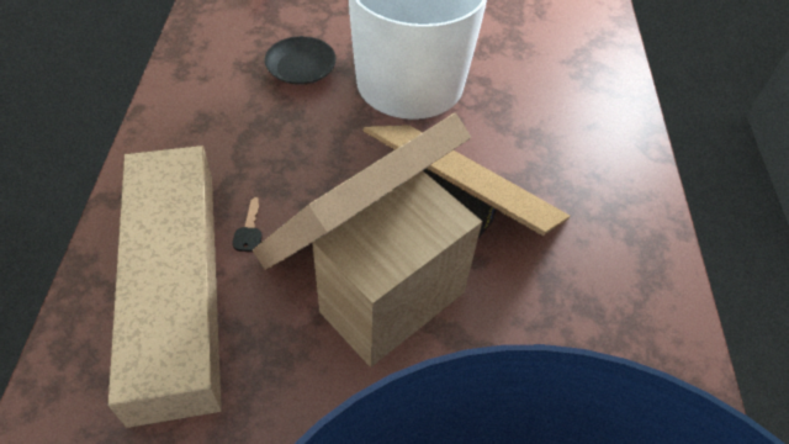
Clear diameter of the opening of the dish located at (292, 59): 67 millimetres
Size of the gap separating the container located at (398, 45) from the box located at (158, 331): 161 millimetres
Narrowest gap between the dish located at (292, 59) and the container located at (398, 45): 21 millimetres
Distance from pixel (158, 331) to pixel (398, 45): 293 millimetres
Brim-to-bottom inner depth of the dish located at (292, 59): 10 millimetres
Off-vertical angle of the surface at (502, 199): 55°
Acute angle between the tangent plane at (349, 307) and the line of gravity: 0°
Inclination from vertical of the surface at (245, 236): 90°
